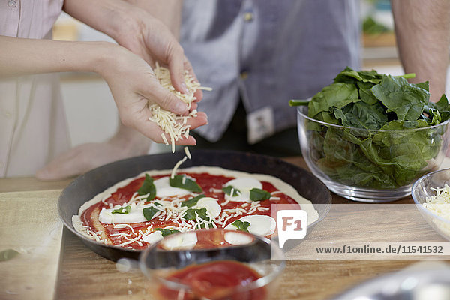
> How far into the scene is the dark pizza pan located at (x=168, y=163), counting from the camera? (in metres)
0.902 meters from the camera.
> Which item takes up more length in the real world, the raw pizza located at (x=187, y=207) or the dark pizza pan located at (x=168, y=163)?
The dark pizza pan, by longest dimension.
